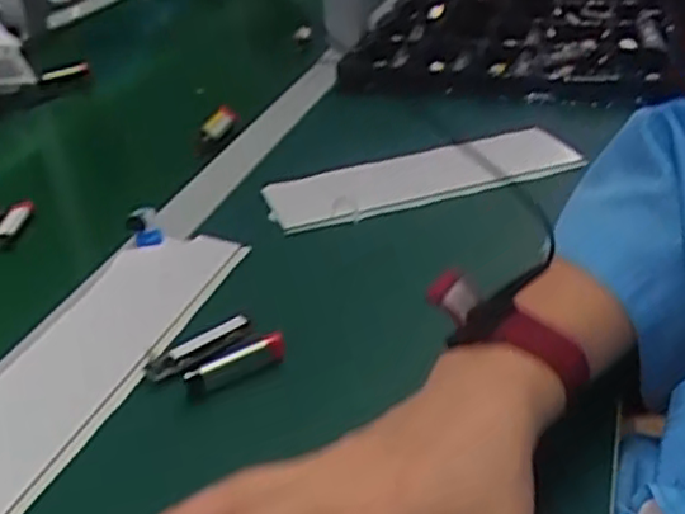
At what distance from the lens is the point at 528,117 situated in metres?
0.682

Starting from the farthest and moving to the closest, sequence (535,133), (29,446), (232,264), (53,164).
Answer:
(53,164), (535,133), (232,264), (29,446)

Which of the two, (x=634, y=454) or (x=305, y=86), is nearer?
(x=634, y=454)

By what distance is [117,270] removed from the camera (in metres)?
0.525

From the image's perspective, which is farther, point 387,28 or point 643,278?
point 387,28

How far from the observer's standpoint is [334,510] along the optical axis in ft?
0.869

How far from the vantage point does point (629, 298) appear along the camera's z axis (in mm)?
353

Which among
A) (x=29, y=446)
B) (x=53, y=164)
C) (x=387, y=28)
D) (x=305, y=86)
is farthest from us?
(x=53, y=164)

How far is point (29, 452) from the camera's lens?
1.424 ft

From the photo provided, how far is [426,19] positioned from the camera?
89.5 centimetres

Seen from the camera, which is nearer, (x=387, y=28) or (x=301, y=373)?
(x=301, y=373)

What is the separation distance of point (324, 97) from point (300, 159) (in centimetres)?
14.4

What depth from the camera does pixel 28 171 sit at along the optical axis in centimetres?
95.0

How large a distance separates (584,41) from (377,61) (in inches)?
8.45

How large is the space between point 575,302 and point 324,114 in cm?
41.8

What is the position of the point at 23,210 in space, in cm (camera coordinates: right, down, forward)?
(-24.3, -3.6, 60.9)

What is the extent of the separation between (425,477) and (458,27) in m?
0.690

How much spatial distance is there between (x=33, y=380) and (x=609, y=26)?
26.62 inches

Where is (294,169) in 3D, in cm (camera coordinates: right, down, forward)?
(-3.8, -7.0, 63.6)

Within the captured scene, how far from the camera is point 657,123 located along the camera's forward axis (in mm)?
381

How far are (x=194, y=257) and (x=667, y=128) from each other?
0.313m

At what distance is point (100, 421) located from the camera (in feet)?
1.371

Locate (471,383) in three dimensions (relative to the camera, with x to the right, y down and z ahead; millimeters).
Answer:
(51, 50, 316)
